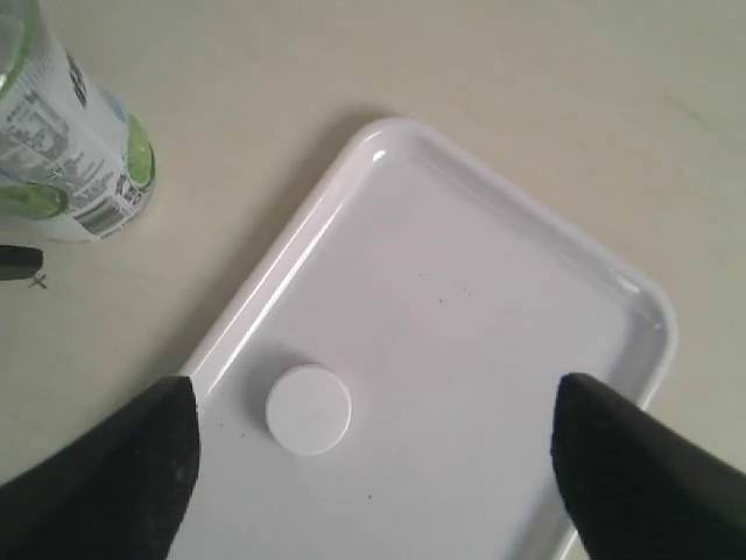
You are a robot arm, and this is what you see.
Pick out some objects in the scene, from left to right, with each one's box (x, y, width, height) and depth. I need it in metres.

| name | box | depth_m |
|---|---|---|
| green and white can | [0, 0, 155, 242] | 0.208 |
| white plastic tray | [171, 119, 505, 441] | 0.289 |
| white round cap | [266, 365, 86, 91] | 0.267 |

